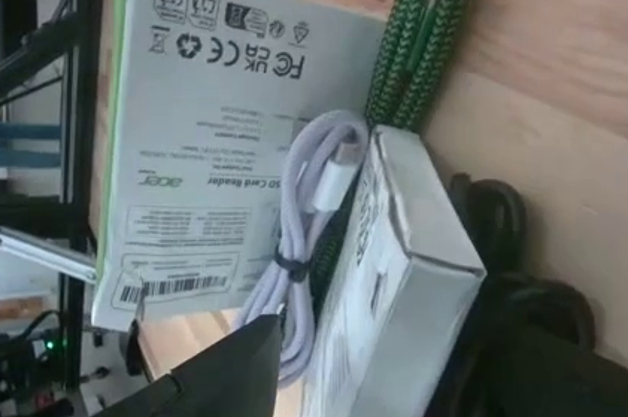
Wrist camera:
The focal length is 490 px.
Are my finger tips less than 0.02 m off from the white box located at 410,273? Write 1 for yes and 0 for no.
0
